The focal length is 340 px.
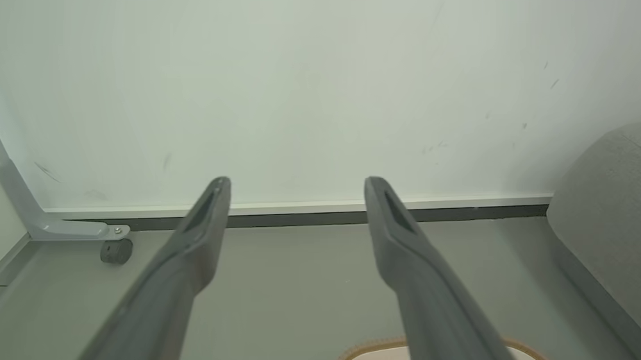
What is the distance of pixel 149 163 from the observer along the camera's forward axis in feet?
2.217

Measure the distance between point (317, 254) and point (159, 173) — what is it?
1.238 ft

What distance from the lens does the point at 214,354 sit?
1.791ft

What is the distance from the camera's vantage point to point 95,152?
25.54 inches

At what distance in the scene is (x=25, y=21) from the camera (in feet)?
1.662

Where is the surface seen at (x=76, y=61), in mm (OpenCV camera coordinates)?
(-425, -208, 552)

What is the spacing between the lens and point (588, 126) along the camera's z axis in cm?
73.3

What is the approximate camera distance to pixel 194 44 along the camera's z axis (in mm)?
562

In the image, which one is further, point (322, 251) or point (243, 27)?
point (322, 251)

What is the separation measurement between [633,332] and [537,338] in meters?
0.135

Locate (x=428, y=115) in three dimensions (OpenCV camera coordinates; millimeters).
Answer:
(213, -127, 683)

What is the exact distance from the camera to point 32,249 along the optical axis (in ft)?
2.209

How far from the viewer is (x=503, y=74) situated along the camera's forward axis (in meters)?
0.652

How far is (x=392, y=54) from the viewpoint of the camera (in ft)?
1.998

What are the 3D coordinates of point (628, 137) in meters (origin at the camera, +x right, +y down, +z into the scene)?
(0.506, -0.070, 0.573)

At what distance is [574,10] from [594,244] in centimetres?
40.6

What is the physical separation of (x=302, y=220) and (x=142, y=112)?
1.353ft

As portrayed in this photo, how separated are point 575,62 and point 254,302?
75.4 cm

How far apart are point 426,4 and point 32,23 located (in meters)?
0.656

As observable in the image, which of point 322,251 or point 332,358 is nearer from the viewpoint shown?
point 332,358
